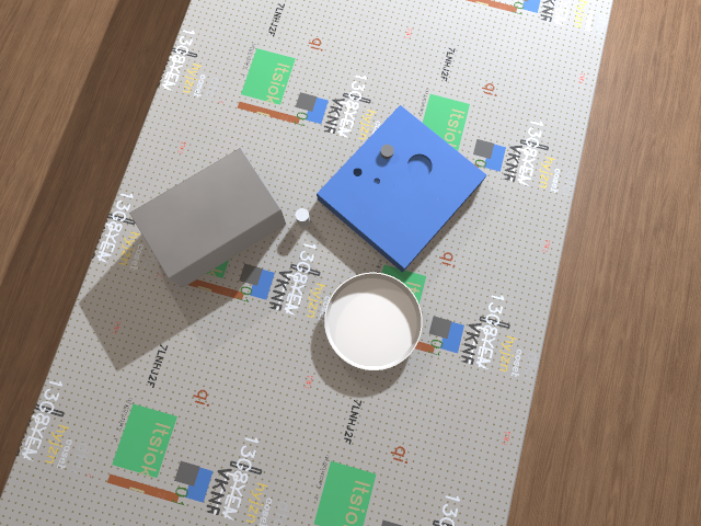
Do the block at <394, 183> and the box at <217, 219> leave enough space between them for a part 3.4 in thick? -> no
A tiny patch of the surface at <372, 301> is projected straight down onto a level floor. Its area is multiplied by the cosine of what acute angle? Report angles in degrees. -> 0
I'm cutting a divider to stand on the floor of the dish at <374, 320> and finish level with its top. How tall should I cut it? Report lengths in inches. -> 0.5
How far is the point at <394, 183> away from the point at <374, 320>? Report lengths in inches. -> 6.6
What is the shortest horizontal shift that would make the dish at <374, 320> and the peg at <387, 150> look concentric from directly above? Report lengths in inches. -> 8.1
